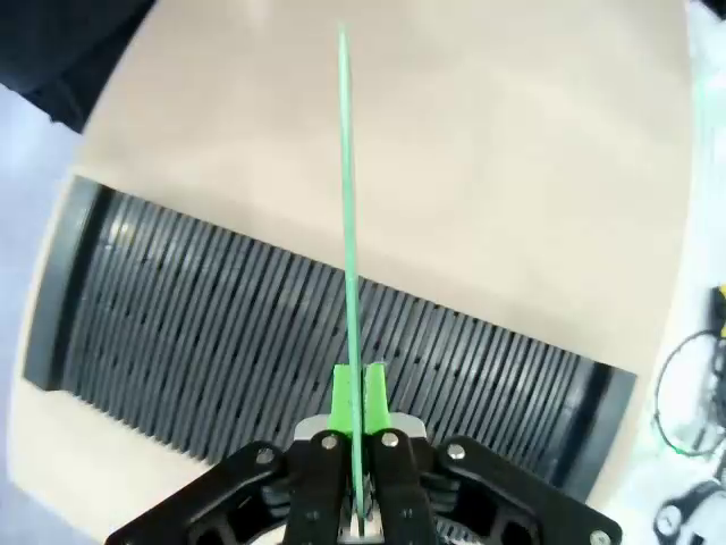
Question: How distant is pixel column 663, row 158 from pixel column 131, row 102 (cm)? Roughly is fine.
Answer: 53 cm

Question: Please tell me the depth of pixel column 470, row 172 as seen from the camera. Use cm. Roughly is fine.
Answer: 32 cm

Question: What is the Euclidean distance between pixel column 470, row 172 and pixel column 89, row 22 (cm)? Roughly is fine.
Answer: 42 cm

Question: Pixel column 457, row 285 — depth (cm)? Roughly is fine.
Answer: 32 cm

Question: What's the 3D distance pixel column 194, row 81 to pixel column 457, row 285 (cm)? Roughly is fine.
Answer: 29 cm

Question: Along the viewing direction, how far away is pixel column 131, row 102 (cm)? Roughly is fine.
Answer: 31 cm

Question: the depth at pixel column 663, row 158 (cm)? Roughly is fine.
Answer: 33 cm

Question: What distance is pixel column 89, row 22 from the camera at (cm)? Roughly is fine.
Answer: 30 cm

